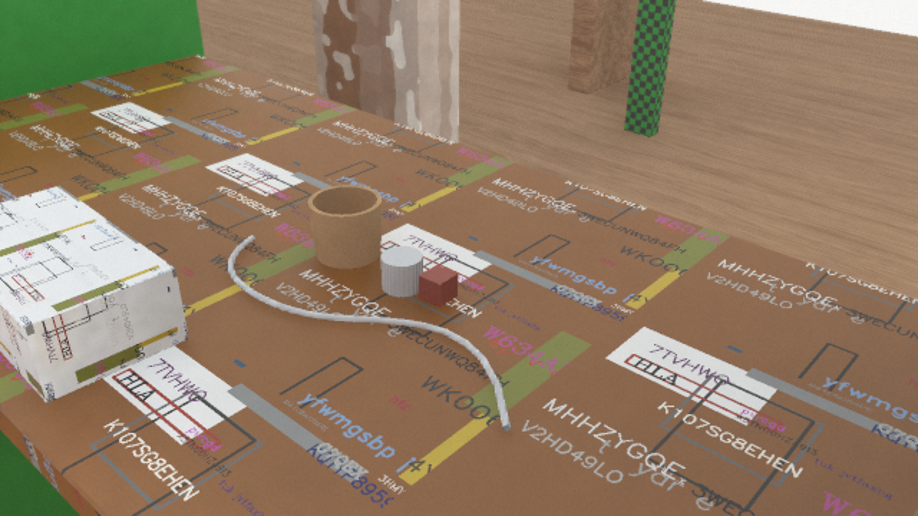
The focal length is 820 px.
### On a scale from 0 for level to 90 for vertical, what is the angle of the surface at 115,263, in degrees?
0°

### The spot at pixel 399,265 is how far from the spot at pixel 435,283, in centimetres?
3 cm

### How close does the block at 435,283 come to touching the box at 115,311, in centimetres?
17 cm

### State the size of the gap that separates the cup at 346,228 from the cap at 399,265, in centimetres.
3 cm

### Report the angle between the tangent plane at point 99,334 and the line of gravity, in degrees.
0°

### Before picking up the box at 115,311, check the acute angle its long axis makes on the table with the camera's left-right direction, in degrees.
44°

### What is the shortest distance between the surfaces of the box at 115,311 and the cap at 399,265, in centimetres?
15 cm

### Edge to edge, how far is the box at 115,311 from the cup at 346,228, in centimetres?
13 cm

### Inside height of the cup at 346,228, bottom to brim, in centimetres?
4 cm

